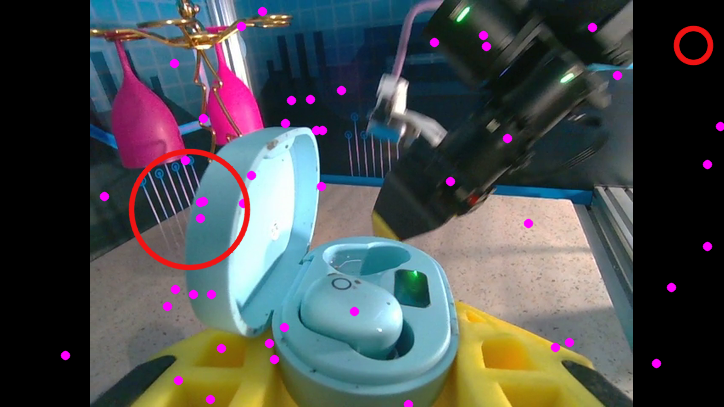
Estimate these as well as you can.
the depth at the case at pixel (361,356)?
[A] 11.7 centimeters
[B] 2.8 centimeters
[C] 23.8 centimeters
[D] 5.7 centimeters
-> D
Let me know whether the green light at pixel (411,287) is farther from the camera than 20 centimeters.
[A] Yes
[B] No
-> B
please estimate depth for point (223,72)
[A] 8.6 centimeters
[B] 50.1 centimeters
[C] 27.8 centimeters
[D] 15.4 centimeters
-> B
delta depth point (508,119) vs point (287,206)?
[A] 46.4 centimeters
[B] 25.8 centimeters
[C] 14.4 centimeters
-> C
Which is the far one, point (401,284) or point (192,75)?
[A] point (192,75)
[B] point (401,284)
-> A
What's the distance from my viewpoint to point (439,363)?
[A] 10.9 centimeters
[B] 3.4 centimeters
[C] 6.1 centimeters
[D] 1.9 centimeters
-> C
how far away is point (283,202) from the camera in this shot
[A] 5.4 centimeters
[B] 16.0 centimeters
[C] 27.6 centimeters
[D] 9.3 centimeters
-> D
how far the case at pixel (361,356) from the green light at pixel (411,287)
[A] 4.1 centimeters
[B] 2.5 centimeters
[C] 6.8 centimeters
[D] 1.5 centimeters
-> B
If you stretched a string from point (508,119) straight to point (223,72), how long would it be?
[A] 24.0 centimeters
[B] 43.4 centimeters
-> B
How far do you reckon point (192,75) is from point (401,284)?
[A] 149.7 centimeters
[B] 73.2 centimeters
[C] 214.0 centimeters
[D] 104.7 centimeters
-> B
